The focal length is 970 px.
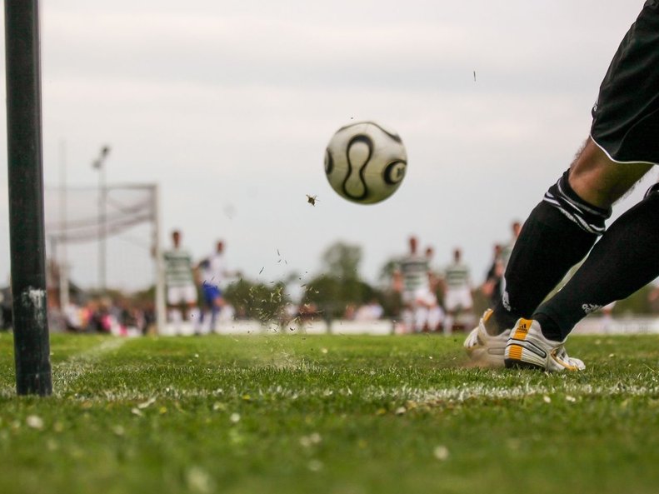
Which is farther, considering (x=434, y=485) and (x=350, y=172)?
(x=350, y=172)

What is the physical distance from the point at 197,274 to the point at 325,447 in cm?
1847

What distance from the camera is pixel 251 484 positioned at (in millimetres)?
2178

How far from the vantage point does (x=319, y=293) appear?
6978 mm

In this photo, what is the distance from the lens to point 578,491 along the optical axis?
2127 millimetres

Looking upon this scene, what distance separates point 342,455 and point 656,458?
31.4 inches

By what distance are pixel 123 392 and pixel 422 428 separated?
63.2 inches

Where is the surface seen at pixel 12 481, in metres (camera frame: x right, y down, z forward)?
(-0.72, 0.53, 2.21)

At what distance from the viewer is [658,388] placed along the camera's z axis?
162 inches

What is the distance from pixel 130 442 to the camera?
273 centimetres

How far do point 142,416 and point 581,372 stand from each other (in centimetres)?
258

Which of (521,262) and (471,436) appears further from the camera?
(521,262)

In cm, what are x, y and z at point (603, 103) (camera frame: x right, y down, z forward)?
(127, -66, 449)

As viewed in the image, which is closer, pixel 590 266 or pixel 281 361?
pixel 590 266

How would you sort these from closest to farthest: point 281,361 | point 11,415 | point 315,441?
point 315,441, point 11,415, point 281,361

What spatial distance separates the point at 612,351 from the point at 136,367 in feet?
12.6

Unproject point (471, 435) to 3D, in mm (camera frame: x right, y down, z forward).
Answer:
(417, 554, 2859)

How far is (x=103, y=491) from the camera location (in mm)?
2105

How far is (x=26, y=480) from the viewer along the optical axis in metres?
2.22

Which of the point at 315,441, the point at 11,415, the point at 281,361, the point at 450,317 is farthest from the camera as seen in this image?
the point at 450,317

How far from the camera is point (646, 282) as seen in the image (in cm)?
496

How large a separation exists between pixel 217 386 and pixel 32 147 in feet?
4.21

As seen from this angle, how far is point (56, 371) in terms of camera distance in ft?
17.9
